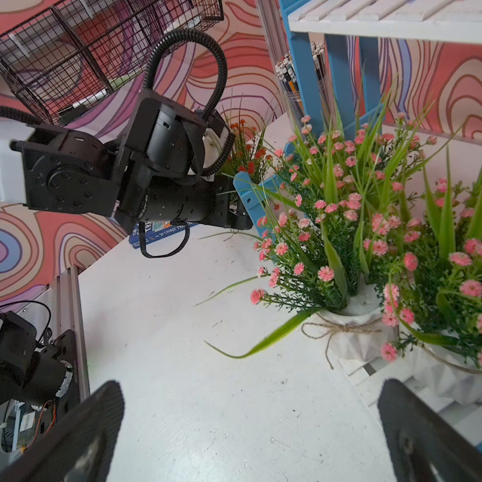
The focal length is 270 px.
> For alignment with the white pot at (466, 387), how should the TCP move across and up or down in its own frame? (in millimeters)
164 millimeters right, 101 millimeters down.
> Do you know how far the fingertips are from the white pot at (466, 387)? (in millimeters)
Around 209 millimeters.
